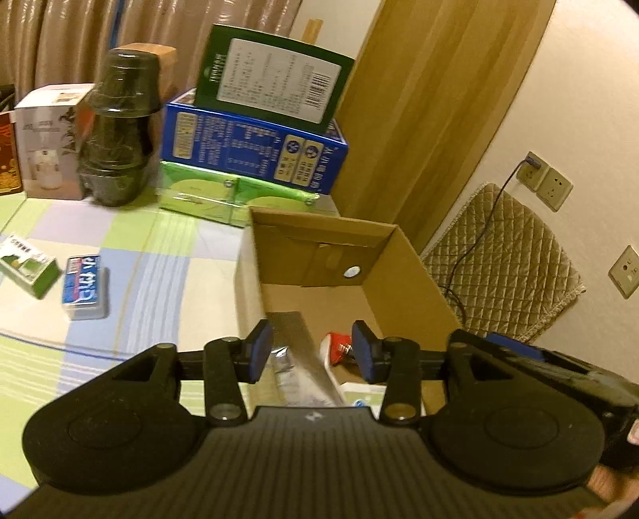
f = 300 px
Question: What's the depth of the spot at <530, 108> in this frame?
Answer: 59 centimeters

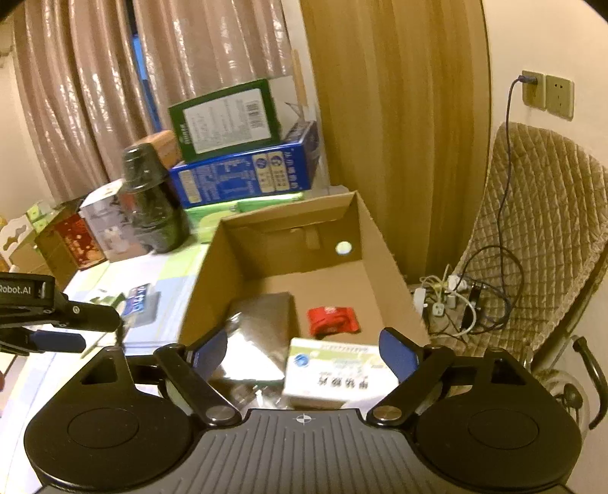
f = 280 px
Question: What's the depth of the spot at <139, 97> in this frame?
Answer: 111 centimeters

